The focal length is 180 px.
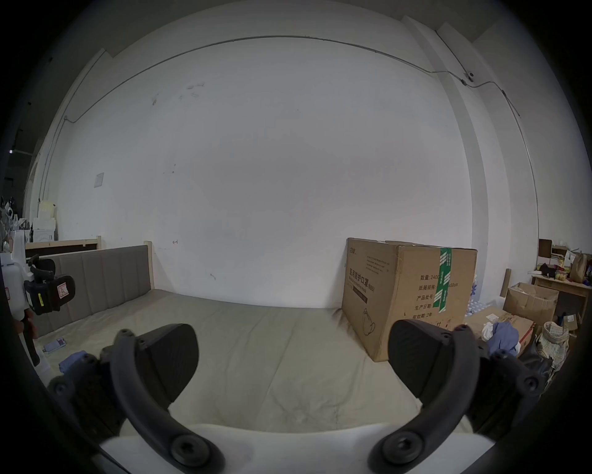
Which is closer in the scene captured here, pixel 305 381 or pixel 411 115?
pixel 305 381

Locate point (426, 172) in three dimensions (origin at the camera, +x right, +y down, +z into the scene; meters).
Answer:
(1.103, -0.547, 1.145)

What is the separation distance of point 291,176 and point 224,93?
3.284 ft

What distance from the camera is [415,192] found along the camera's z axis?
1.148 m

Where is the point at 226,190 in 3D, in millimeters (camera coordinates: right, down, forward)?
(-481, -323, 1119)

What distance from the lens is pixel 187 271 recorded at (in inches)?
44.37

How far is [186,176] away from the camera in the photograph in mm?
1103

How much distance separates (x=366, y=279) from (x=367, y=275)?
0.062 ft

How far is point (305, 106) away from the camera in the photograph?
111.2 cm

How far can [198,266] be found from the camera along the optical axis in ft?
3.705

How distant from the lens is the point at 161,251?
3.653 feet

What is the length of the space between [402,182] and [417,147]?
0.410m

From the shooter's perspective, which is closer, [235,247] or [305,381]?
[305,381]

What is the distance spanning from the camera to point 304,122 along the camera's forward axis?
1117mm

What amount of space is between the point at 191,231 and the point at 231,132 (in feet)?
2.589

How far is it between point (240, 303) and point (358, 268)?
0.810 m

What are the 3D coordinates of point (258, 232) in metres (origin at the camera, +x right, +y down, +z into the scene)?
(-0.245, -0.031, 1.136)

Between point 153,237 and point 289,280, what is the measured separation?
1143mm

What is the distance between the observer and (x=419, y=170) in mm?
1143

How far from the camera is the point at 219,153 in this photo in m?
1.106
